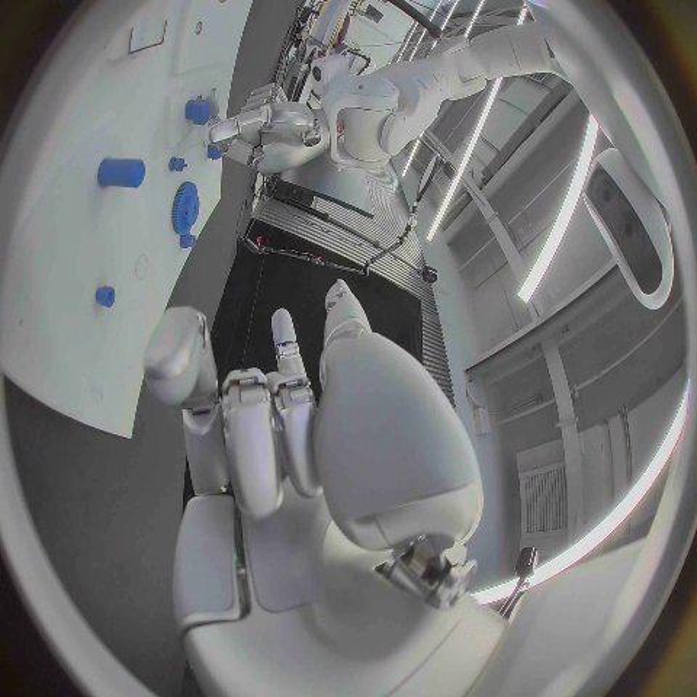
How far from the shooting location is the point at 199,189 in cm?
22.7

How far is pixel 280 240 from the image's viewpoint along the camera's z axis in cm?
95.6

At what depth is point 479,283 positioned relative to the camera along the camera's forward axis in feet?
8.676

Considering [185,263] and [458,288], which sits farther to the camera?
[458,288]

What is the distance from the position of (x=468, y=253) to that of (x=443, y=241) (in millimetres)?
453

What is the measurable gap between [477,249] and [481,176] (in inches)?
46.24

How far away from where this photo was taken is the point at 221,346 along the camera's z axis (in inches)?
31.50

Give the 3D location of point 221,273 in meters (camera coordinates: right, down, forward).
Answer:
(-0.373, -0.186, 0.521)

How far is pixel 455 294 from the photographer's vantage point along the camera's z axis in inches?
97.76

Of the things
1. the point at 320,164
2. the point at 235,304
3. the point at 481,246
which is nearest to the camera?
the point at 320,164

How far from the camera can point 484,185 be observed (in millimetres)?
2414

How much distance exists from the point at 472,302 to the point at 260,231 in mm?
3042

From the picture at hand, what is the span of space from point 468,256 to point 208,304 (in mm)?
3573

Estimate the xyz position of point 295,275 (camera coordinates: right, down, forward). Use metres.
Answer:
(-0.260, -0.326, 1.034)

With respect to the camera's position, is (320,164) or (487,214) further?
(487,214)

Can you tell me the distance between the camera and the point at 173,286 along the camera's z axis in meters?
0.231

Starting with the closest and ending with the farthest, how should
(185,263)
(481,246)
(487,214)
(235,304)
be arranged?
(185,263) < (235,304) < (487,214) < (481,246)

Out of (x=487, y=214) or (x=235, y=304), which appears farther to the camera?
(x=487, y=214)

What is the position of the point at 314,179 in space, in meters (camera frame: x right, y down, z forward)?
(-0.102, -0.490, 0.604)

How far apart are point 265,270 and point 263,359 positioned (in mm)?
391

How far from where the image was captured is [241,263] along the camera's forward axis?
89.0cm

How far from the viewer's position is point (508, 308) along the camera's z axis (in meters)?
2.109

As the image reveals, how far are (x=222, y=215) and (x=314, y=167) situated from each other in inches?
16.95
